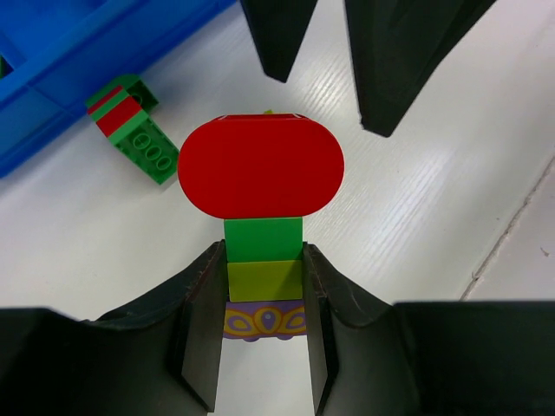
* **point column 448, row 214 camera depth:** 12.8 in.
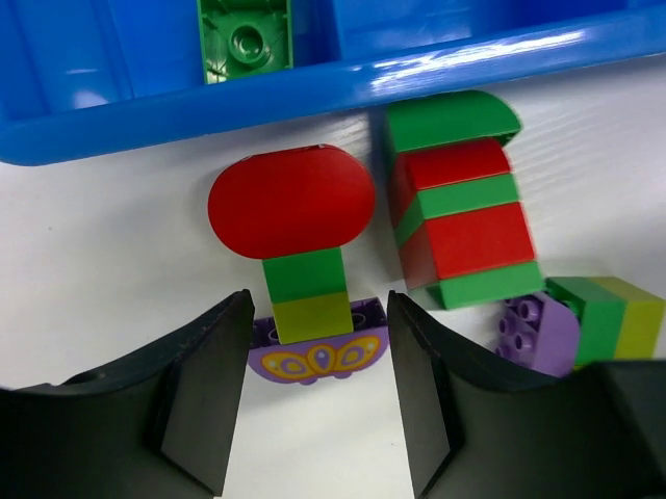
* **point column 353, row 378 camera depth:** 8.3 in.
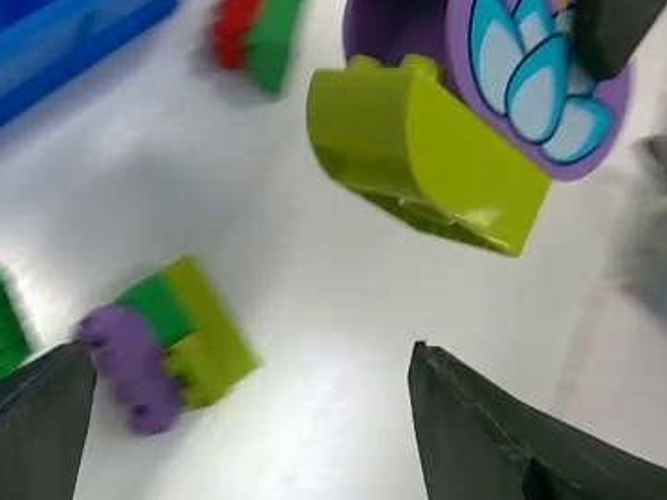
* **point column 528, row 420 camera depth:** 4.0 in.
